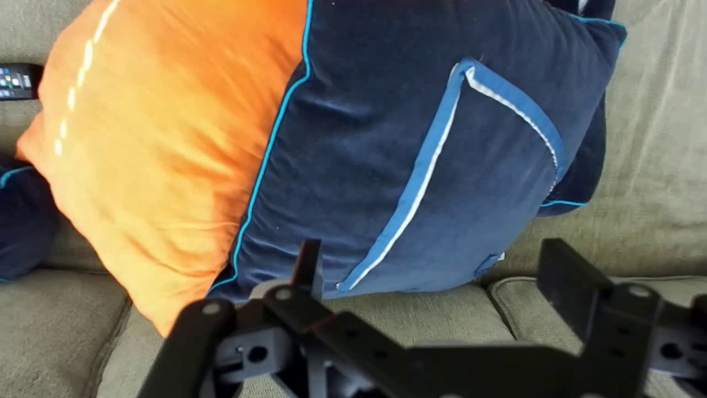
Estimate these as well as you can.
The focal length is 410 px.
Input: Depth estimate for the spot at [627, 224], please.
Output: 774 mm
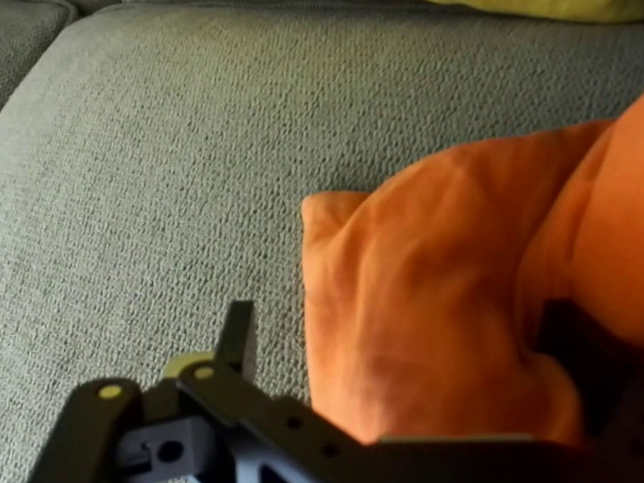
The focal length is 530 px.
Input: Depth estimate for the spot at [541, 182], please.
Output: 162 mm
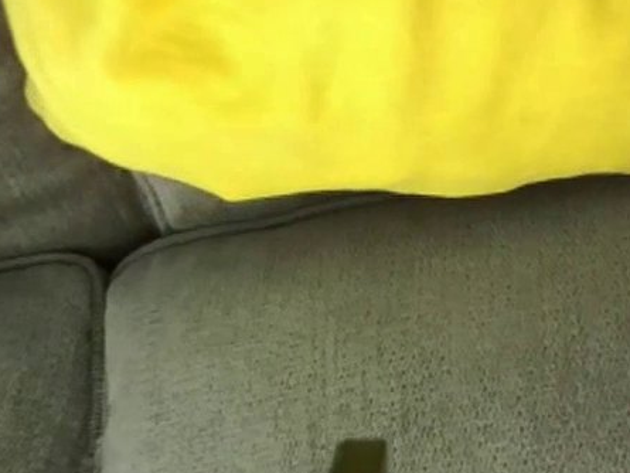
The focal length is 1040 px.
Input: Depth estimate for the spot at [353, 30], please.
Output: 380 mm
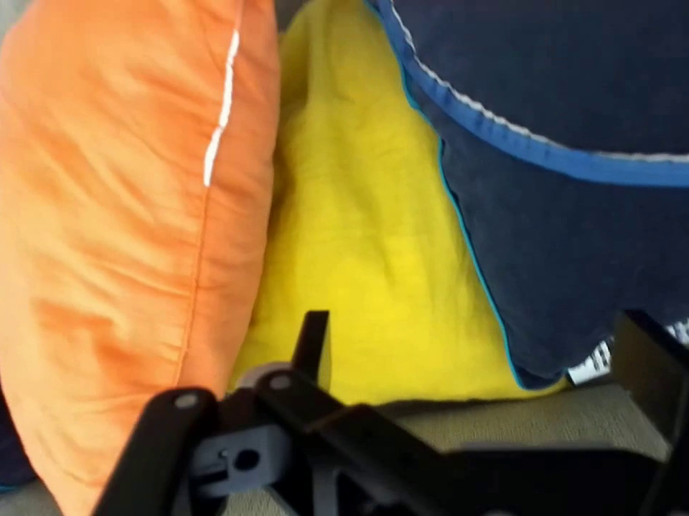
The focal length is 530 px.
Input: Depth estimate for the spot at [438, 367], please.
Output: 449 mm
